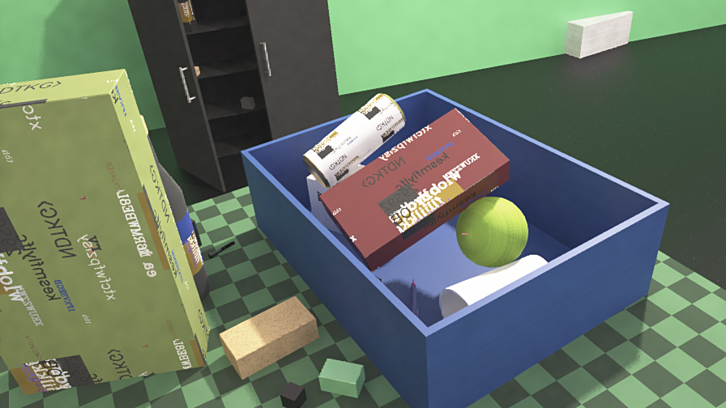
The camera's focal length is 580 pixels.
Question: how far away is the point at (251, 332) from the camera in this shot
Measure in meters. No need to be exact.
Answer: 0.60 meters

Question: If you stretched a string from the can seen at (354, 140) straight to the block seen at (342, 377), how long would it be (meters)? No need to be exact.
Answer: 0.29 meters

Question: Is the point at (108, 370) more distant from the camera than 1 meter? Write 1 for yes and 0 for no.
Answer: 0

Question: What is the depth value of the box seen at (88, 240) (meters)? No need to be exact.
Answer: 0.51 meters

